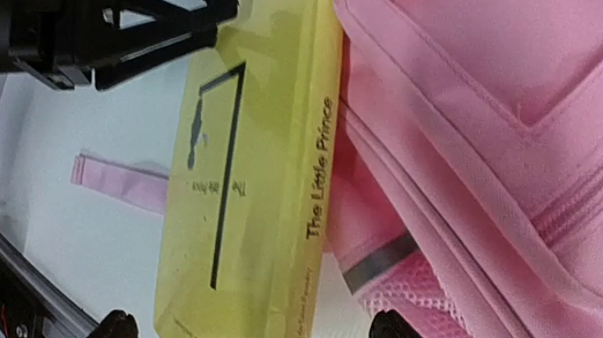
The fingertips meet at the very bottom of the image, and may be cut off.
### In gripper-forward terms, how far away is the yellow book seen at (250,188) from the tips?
0.075 m

